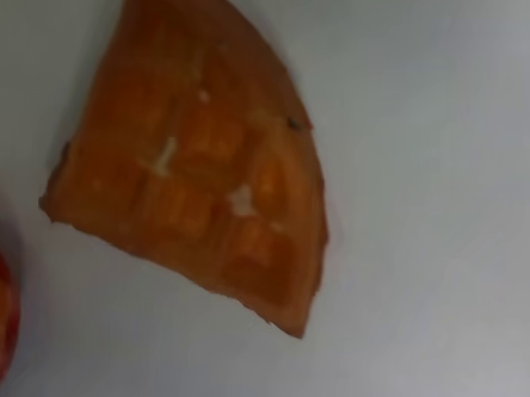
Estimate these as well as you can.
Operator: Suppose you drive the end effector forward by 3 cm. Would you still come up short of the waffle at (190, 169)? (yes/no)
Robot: yes
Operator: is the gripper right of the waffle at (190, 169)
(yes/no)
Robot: yes
